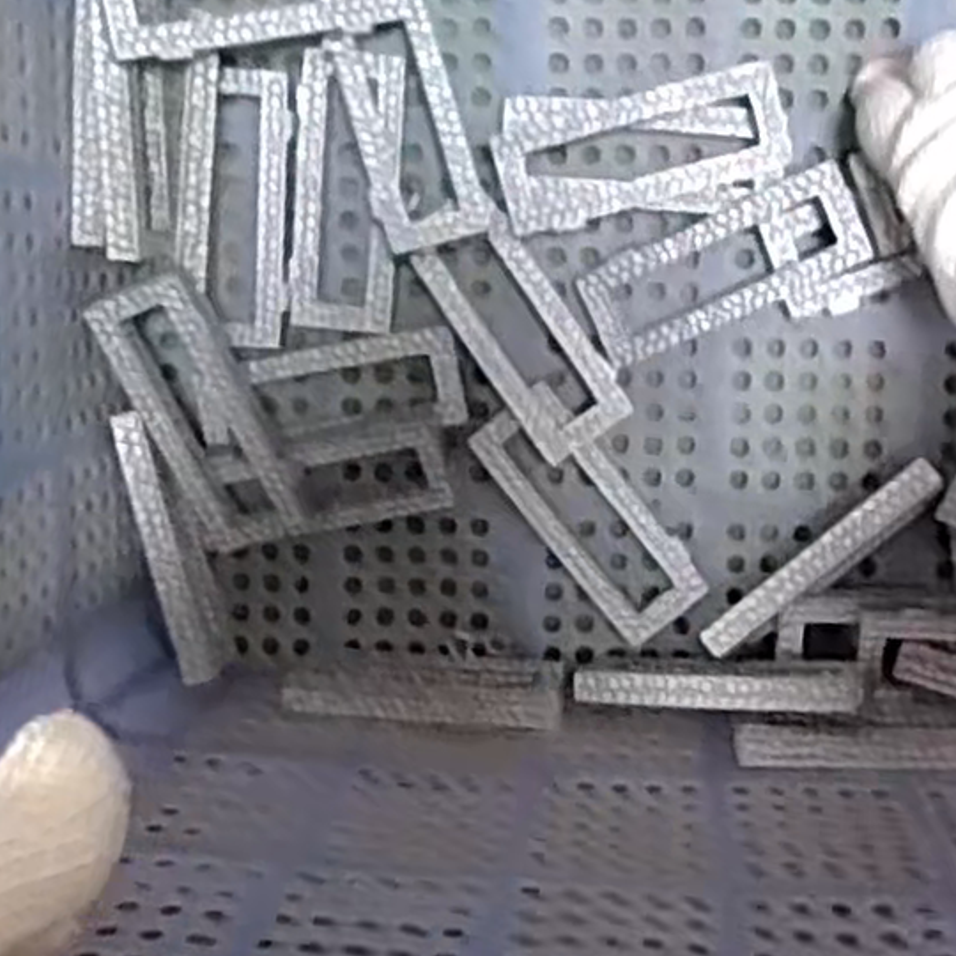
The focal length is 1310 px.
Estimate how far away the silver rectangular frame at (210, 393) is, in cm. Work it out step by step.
Endpoints: (131, 284), (271, 540)
Actual size ≈ 11.7 cm
Apparent size = sqrt((271 - 131)^2 + (540 - 284)^2) = 292 px
Distance = focal length * actual size / apparent size = 1310 * 11.7 / 292 = 52.5 cm
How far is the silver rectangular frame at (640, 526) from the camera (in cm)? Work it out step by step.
Endpoints: (499, 410), (674, 623)
Actual size ≈ 11.6 cm
Apparent size = sqrt((674 - 499)^2 + (623 - 410)^2) = 276 px
Distance = focal length * actual size / apparent size = 1310 * 11.6 / 276 = 55.1 cm
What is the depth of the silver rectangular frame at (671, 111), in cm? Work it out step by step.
Endpoints: (494, 170), (788, 127)
Actual size ≈ 11.7 cm
Apparent size = sqrt((788 - 494)^2 + (170 - 127)^2) = 297 px
Distance = focal length * actual size / apparent size = 1310 * 11.7 / 297 = 51.6 cm
